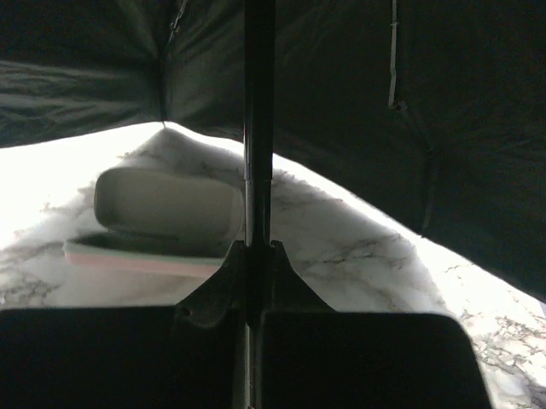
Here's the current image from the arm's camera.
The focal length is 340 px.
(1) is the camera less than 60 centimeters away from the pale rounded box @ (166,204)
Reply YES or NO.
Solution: YES.
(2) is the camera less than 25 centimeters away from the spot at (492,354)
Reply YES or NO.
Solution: NO.
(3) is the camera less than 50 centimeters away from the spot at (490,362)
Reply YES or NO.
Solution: YES.
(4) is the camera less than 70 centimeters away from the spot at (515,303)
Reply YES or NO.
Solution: YES.
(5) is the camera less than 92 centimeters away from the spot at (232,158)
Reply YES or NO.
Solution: YES.
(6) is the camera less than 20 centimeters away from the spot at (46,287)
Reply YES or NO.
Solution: NO.
